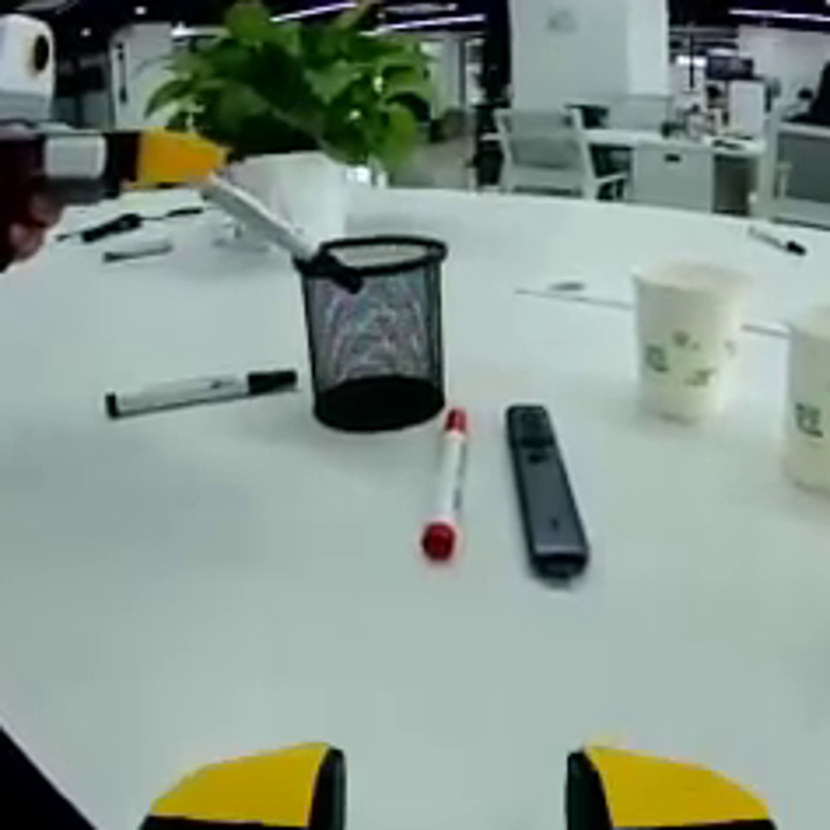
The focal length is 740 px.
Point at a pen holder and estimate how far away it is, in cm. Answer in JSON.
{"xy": [369, 334], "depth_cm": 40.3}
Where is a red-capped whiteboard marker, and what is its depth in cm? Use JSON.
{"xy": [439, 537], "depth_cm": 30.5}
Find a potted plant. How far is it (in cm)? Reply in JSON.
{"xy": [309, 99], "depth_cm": 79.3}
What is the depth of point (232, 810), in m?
0.083
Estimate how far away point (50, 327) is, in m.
0.692
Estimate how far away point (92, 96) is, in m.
5.731
